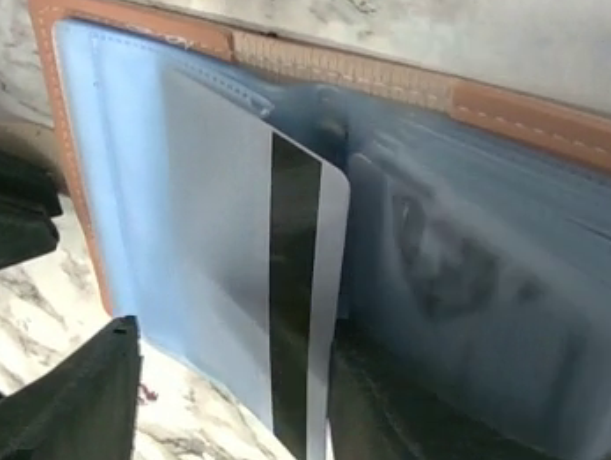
Is the spot at [386, 237] farther from the camera than the spot at [124, 251], or is it the other way around?
Answer: The spot at [124, 251].
Is the spot at [333, 274] farther from the camera than the spot at [268, 356], or is it the other way around?
Answer: The spot at [268, 356].
What's the depth to the spot at [416, 67]?
Answer: 11.5 centimeters.
Camera distance of the spot at [335, 296]?
Answer: 13.0 centimeters.
Please determine how far apart the spot at [518, 383] and the spot at [333, 274] are.
Answer: 3.7 centimeters.
Say the depth of the spot at [518, 383].
Answer: 11.1 centimeters.
Find the distance between the spot at [335, 296] and the spot at [386, 237].
Answer: 1.6 centimeters.
